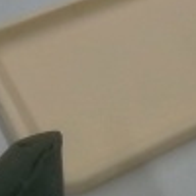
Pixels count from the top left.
Query: Give an estimate of the distance between the point at 24,53 and the case located at 169,73. Round it.
Result: 6 centimetres
Query: How much distance separates the camera from the point at 150,146? Round it.
Result: 17 centimetres
Query: So how far is the point at 10,48 from the point at 136,120? Round it.
Result: 7 centimetres
Query: What's the z-distance of the case located at 169,73 from the camera? Round it.
Result: 19 centimetres
Query: Which is nearest the camera out of the point at 179,169 and the point at 77,2?
Result: the point at 179,169
Query: From where this photo was taken, how far away is the point at 122,2? Round it.
Result: 21 centimetres
Query: Distance of the point at 10,48 from the lens? Round it.
Result: 20 centimetres
